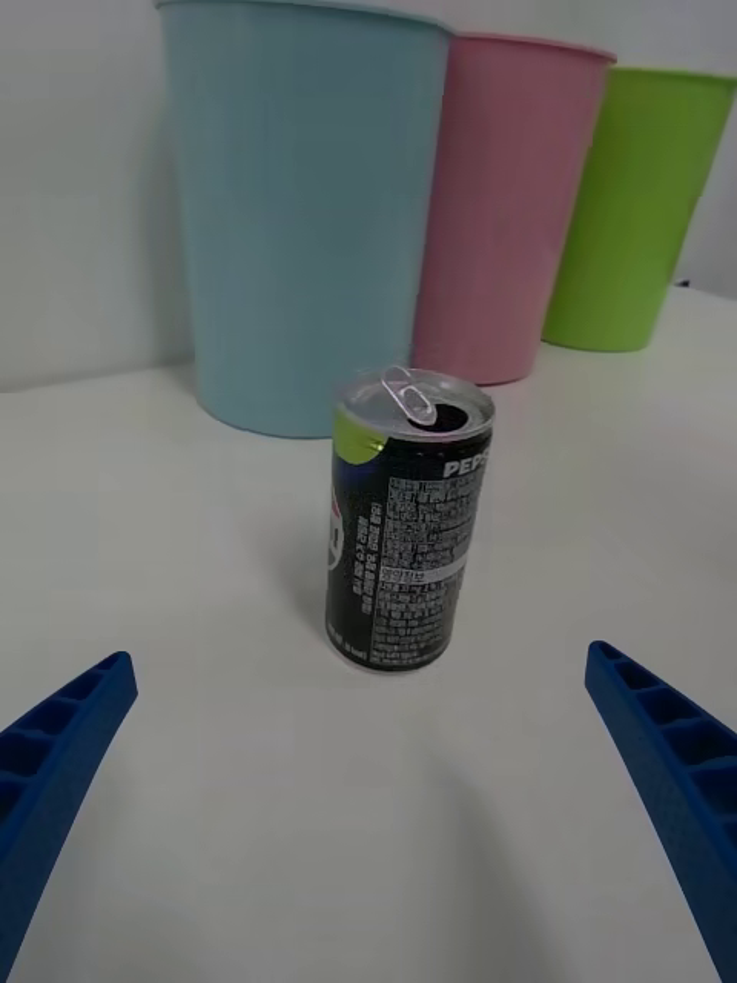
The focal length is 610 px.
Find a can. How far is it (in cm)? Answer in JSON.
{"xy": [407, 522], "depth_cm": 19.2}
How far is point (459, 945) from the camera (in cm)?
15.6
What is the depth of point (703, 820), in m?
0.095
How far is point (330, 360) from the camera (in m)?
0.365
